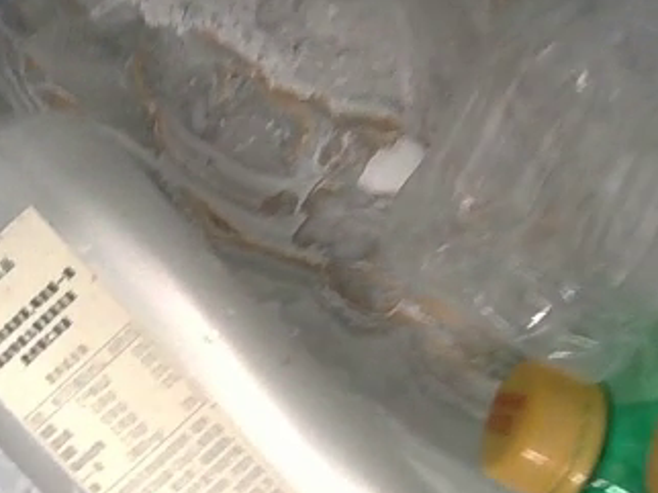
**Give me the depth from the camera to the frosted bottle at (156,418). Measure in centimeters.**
16.5 cm.

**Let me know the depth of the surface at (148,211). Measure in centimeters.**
17.6 cm.

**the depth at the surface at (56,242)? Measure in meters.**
0.160 m.

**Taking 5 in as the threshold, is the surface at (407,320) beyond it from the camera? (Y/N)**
Y.

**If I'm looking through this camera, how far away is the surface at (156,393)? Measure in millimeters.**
164 mm.

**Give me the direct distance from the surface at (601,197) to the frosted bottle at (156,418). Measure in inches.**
5.1 in.

